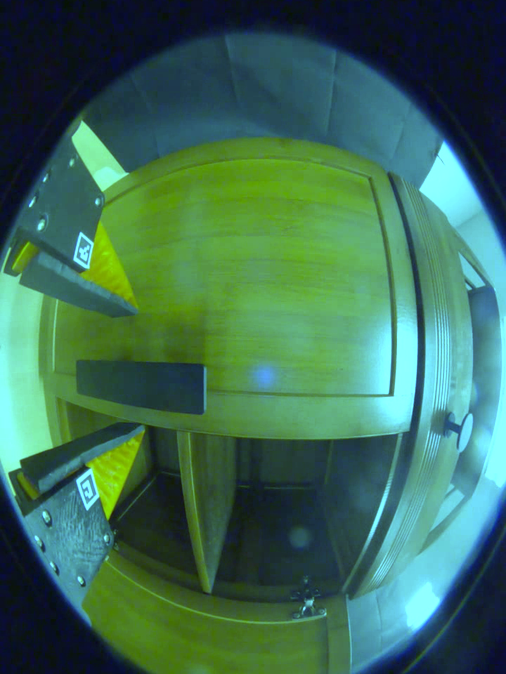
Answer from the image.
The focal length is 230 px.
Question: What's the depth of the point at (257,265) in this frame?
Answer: 14.6 centimetres.

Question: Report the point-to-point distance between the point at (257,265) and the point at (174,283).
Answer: 6.9 centimetres.

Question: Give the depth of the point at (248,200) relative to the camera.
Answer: 15.0 centimetres.

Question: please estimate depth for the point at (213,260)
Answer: 15.0 centimetres.

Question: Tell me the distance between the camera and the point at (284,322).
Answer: 14.3 centimetres.

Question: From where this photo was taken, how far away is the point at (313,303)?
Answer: 14.1 centimetres.

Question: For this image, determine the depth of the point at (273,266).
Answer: 14.5 centimetres.

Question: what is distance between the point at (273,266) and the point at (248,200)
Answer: 6.1 centimetres.

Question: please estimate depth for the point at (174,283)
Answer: 15.3 centimetres.

